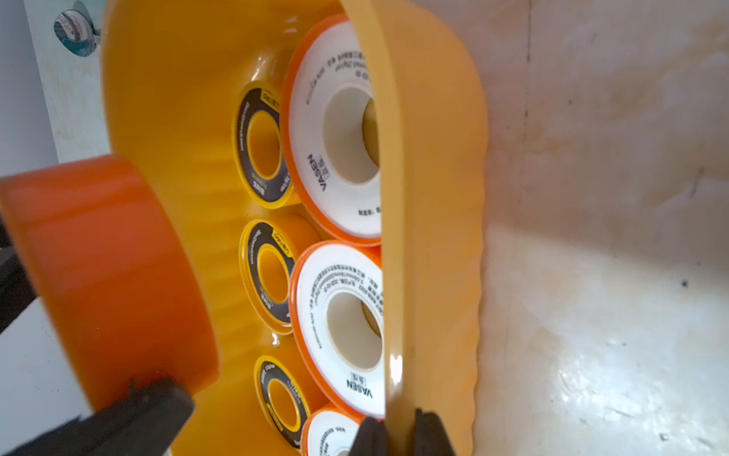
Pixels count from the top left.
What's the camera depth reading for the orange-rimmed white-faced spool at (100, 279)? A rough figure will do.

0.10 metres

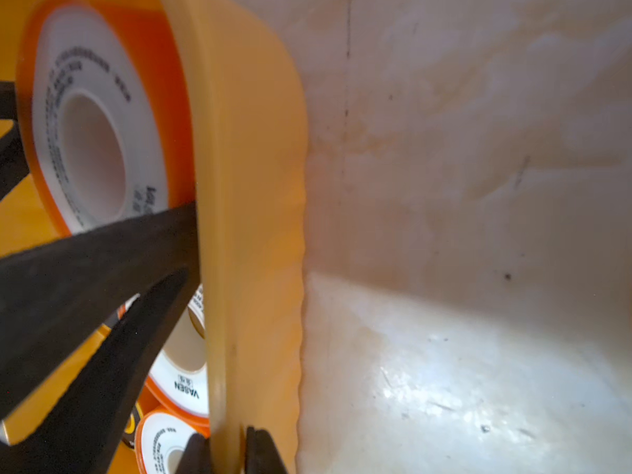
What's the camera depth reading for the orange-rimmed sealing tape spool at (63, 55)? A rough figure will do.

0.09 metres

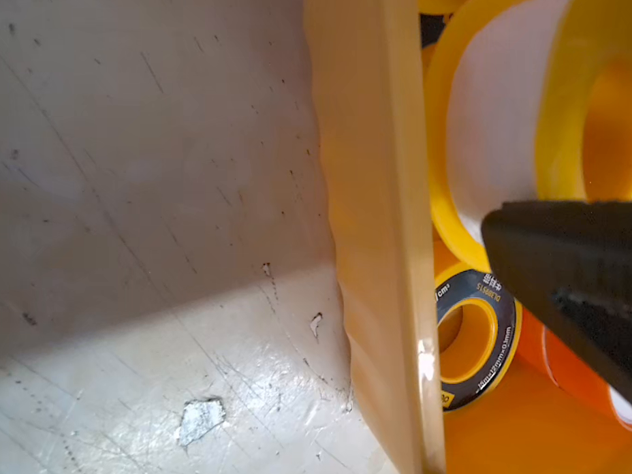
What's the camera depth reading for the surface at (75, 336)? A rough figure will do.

0.12 metres

